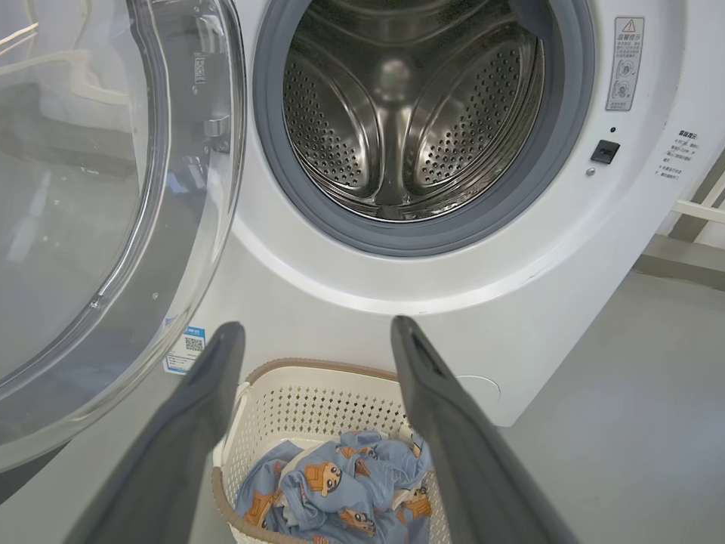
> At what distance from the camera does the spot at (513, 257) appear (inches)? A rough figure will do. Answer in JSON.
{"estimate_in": 17}
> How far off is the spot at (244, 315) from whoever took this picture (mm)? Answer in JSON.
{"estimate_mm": 471}
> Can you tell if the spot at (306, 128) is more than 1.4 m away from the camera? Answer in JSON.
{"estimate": false}
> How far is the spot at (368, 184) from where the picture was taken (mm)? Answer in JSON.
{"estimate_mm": 677}
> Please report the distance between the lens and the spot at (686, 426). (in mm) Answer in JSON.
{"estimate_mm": 710}
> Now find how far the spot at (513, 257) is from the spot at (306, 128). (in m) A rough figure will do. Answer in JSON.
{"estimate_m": 0.34}
